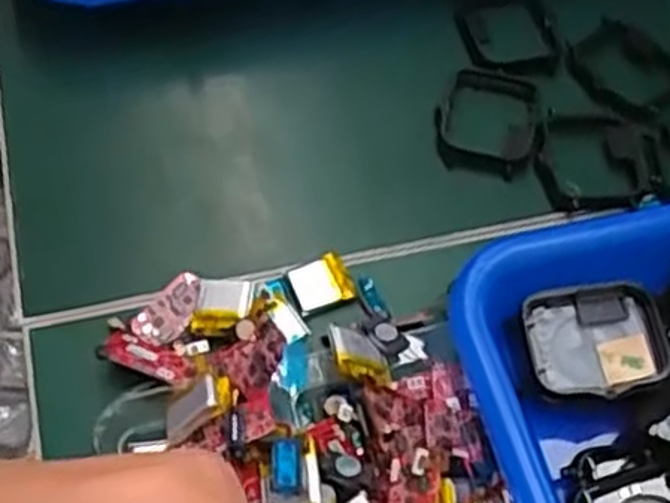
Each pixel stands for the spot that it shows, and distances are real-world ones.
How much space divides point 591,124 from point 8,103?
24.3cm

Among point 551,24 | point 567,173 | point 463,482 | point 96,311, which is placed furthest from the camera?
point 551,24

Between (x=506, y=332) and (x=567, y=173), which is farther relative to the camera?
(x=567, y=173)

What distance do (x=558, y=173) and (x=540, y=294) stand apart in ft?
0.238

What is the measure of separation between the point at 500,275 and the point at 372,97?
108mm

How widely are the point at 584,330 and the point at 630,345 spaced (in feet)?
0.050

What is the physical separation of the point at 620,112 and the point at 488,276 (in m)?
0.120

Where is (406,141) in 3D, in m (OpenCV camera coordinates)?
(0.027, -0.042, 0.360)

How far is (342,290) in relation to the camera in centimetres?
32.2

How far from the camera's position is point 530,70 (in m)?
0.380

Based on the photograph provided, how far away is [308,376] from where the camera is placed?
29.7cm

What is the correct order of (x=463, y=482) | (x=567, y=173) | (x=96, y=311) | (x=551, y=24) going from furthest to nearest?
(x=551, y=24), (x=567, y=173), (x=96, y=311), (x=463, y=482)

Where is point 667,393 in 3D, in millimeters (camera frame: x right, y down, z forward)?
(101, 43, 286)

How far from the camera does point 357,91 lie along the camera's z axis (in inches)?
14.57

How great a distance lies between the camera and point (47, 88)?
406mm

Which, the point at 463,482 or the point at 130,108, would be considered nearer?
the point at 463,482

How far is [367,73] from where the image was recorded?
37.3 centimetres

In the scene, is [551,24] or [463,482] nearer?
[463,482]

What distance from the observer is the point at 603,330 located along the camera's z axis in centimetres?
29.5

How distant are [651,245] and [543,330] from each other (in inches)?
1.79

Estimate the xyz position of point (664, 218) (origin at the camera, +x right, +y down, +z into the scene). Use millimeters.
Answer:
(105, -10, 301)

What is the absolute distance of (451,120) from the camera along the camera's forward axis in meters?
0.364

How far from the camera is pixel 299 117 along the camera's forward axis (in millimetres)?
367
